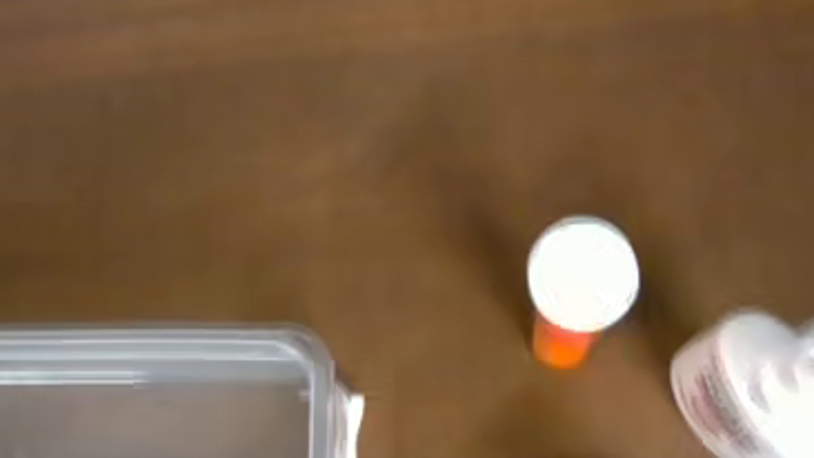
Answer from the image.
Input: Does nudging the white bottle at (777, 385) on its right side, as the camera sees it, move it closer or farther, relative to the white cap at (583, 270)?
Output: closer
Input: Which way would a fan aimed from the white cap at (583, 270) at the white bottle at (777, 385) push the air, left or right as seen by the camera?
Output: right
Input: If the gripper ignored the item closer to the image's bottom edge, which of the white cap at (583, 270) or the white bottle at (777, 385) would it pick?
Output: the white cap
